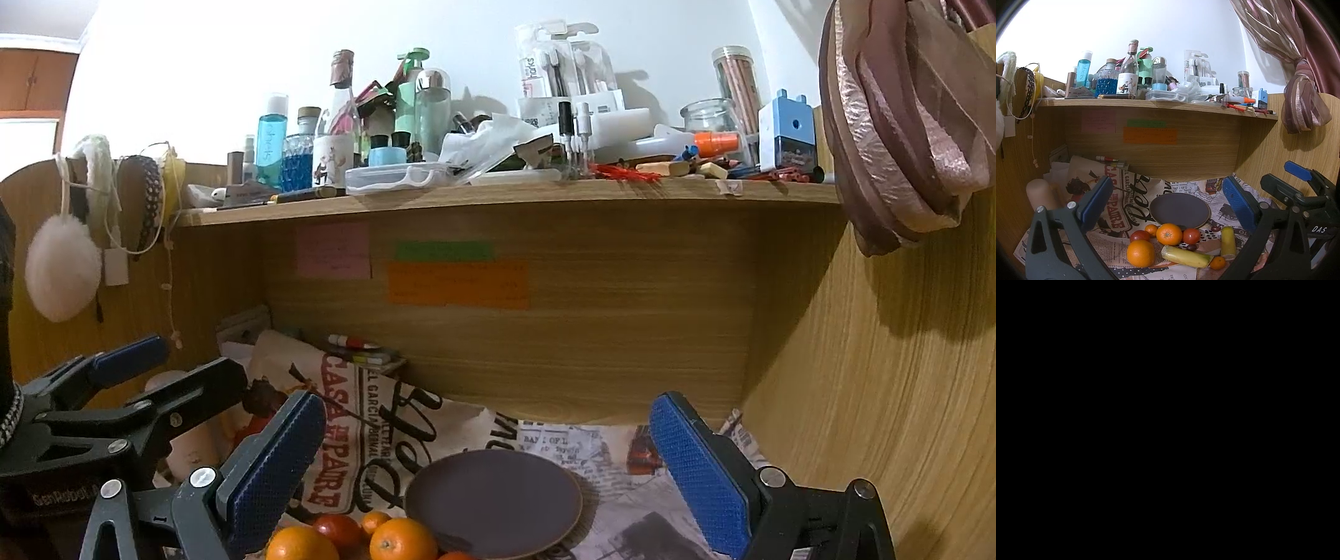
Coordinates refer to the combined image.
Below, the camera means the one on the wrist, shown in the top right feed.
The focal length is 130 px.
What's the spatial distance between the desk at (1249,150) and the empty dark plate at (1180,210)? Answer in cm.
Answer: Roughly 38.0 cm.
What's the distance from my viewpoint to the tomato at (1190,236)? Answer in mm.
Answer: I'd say 253 mm.
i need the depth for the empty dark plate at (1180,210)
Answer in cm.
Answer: I'd say 39.8 cm.
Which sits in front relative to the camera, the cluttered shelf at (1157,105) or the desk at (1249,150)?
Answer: The cluttered shelf is closer to the camera.
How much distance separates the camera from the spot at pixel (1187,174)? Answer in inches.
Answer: Roughly 21.9 in.
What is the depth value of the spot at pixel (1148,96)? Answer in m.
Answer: Close to 0.258 m.
